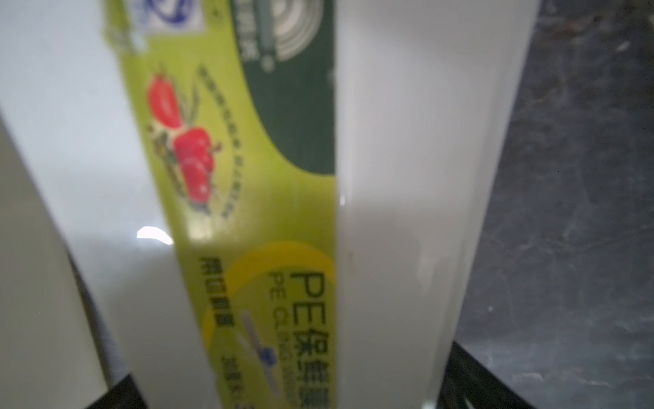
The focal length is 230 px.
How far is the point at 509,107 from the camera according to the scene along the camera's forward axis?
63mm

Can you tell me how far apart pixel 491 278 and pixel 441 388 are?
1.56 inches

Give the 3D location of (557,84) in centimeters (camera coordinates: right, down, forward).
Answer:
(6.4, -3.0, 6.1)

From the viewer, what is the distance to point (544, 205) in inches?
2.89

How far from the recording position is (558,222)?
7.6 cm

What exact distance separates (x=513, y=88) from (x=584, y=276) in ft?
0.240

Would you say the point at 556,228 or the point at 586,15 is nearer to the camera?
the point at 586,15

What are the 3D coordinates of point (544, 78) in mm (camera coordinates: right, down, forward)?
(60, -31, 61)

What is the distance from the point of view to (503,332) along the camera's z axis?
9.4 cm

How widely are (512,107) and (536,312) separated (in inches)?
3.04

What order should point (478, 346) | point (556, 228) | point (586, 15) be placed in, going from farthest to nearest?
point (478, 346), point (556, 228), point (586, 15)

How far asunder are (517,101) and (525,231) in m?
0.041

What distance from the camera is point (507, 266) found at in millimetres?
82

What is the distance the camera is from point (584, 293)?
0.087 metres

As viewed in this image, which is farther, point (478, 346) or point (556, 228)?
point (478, 346)

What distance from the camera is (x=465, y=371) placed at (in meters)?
0.070

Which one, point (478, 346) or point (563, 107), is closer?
point (563, 107)

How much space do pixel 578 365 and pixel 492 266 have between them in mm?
72

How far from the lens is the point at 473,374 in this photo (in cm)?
6.8

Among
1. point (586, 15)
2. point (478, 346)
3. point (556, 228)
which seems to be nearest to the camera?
point (586, 15)

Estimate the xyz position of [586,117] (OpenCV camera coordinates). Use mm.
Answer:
(75, -23, 64)

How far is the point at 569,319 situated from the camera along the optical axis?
91 mm
